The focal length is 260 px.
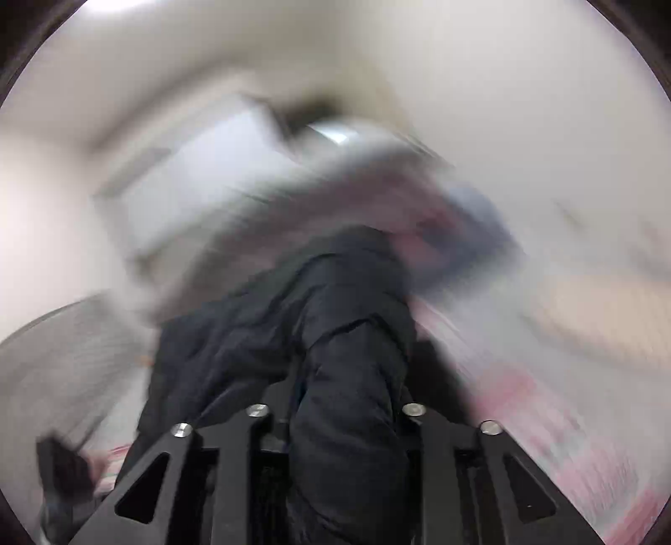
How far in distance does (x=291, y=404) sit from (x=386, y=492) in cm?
4.5

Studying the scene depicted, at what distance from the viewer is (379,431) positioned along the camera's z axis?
6.7 cm

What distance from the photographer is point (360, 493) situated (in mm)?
50

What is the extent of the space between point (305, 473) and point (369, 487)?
0.70 inches

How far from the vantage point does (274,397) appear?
8.8cm

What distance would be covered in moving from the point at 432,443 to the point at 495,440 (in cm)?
2.0

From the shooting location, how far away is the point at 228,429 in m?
0.066

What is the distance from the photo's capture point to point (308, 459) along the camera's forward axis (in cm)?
6.1

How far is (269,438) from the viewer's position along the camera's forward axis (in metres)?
0.068

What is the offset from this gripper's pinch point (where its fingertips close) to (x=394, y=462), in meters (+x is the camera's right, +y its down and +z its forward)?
(0.015, 0.012, -0.070)

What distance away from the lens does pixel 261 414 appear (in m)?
0.074

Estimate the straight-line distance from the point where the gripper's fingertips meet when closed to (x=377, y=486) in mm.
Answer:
79

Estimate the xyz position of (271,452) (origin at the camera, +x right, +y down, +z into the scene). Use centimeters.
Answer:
(-1.9, 4.7, 6.3)

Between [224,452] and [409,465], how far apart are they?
0.172 feet

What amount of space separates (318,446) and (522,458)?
0.059 metres

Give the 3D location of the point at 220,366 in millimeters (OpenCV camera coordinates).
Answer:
(-73, 48, 147)

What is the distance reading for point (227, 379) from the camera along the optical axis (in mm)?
144

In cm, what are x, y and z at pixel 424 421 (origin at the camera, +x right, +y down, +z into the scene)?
(2.7, 4.1, 7.1)

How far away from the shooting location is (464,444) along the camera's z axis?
6.0cm
